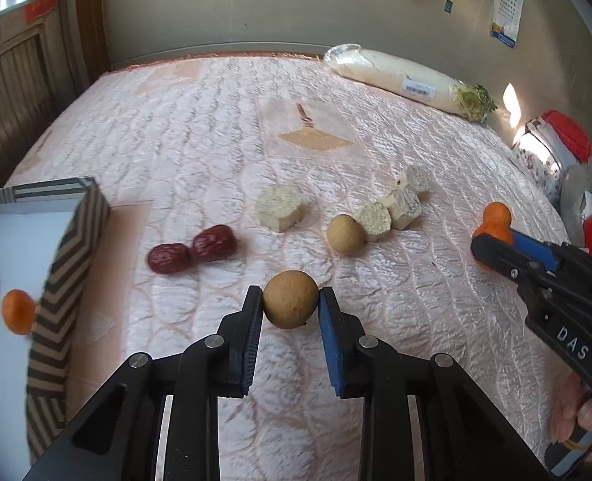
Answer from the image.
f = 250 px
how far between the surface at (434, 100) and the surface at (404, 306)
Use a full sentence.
The surface at (434, 100) and the surface at (404, 306) sit about 0.382 metres from each other.

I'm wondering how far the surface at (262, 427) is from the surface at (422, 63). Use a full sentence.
distance from the surface at (422, 63) to the surface at (262, 427) is roughly 0.957 metres

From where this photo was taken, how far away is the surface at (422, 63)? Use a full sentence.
From the lens, the surface at (422, 63) is about 0.609 metres away.

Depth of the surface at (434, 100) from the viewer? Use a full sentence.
The surface at (434, 100) has a depth from the camera of 0.339 metres.

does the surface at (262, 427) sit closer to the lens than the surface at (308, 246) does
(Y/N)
Y

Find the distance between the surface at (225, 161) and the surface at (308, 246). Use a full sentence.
The 3D distance between the surface at (225, 161) and the surface at (308, 246) comes to 0.106 metres.

